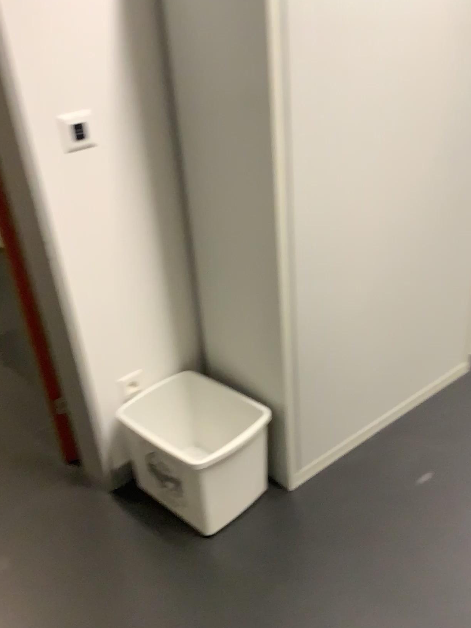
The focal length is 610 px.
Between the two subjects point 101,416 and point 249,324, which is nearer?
point 249,324

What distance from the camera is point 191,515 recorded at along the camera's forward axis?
180 cm

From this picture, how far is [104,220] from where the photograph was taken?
5.76ft

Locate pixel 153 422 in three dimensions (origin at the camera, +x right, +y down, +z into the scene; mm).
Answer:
(-283, 374, 2096)

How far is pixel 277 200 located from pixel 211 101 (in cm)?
29

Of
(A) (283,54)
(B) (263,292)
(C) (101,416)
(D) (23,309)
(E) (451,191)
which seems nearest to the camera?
(A) (283,54)

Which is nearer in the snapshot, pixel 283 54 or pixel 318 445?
pixel 283 54

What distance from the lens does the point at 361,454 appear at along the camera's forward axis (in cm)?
211

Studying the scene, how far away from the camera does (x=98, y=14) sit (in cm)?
156

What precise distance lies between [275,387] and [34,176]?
2.87ft

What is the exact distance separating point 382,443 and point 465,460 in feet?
0.92

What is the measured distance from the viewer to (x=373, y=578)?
165cm

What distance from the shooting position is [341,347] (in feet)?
6.44

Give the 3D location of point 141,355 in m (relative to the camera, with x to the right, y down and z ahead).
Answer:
(-0.31, 0.14, 2.01)

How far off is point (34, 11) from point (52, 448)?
4.78ft

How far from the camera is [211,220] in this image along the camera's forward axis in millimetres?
1714

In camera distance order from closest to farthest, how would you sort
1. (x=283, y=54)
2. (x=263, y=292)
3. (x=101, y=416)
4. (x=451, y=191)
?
(x=283, y=54) < (x=263, y=292) < (x=101, y=416) < (x=451, y=191)

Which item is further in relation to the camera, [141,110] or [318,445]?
[318,445]

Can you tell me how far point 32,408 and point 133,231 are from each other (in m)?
1.06

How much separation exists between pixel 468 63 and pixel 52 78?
1.26 m

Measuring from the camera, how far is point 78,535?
6.15 ft

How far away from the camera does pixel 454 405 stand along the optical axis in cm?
231

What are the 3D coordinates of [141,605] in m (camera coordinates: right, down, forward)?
(-0.25, 0.79, 1.64)
